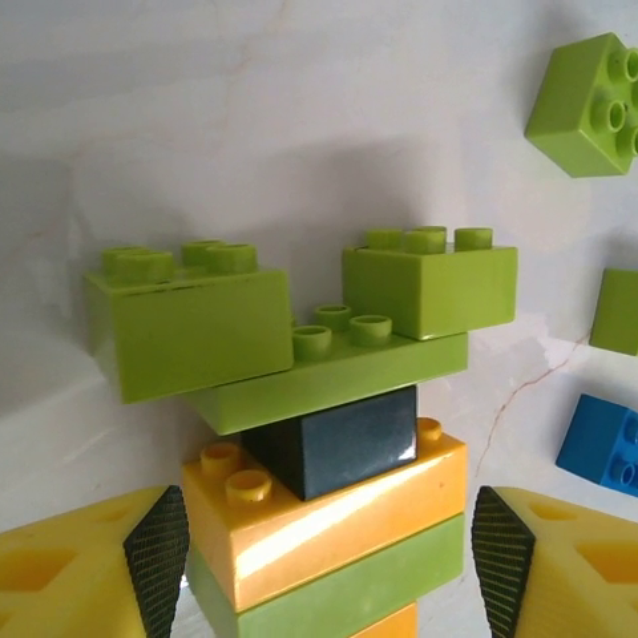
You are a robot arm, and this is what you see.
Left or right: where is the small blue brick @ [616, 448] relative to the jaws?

Right.

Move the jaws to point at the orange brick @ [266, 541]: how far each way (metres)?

Left: 0.013 m, down: 0.012 m.

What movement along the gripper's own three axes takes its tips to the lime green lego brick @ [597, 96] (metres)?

Right: 0.079 m, up: 0.065 m, forward: 0.097 m.

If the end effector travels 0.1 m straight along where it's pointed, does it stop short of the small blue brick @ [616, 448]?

No.

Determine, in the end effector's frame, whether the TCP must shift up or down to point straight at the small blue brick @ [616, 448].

Down.

